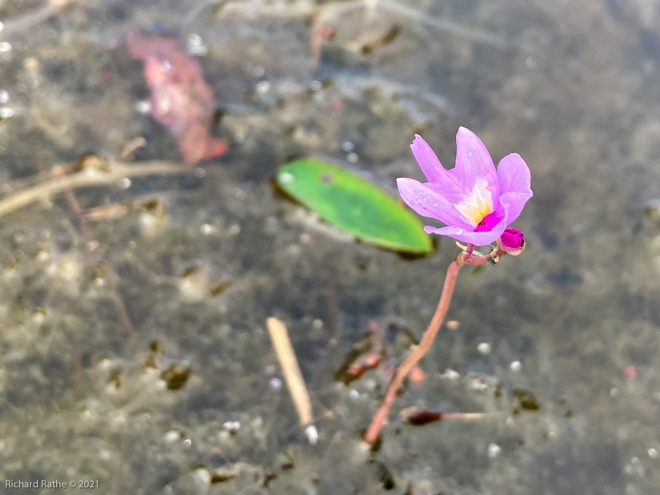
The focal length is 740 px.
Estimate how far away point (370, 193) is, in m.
0.10
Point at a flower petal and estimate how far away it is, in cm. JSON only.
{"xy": [470, 235], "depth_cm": 5.8}
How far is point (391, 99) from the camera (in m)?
0.11
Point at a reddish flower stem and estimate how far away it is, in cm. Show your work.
Location: (424, 343)
Edges: (366, 442), (473, 244)
Size in the image = sqrt((473 - 366)^2 + (442 - 244)^2) = 225 px
Actual size ≈ 2.2 cm
Depth = focal length * actual size / size in the image = 740 * 2.2 / 225 = 7.2 cm
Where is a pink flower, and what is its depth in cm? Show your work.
Location: (468, 191)
Edges: (396, 179), (530, 197)
Size in the image = sqrt((530 - 396)^2 + (197 - 179)^2) = 135 px
Actual size ≈ 1.1 cm
Depth = focal length * actual size / size in the image = 740 * 1.1 / 135 = 6.0 cm
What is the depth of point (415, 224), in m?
0.10
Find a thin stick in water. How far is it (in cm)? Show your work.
Location: (292, 374)
Edges: (271, 316), (315, 441)
Size in the image = sqrt((315 - 271)^2 + (441 - 316)^2) = 133 px
Actual size ≈ 1.6 cm
Depth = focal length * actual size / size in the image = 740 * 1.6 / 133 = 8.9 cm
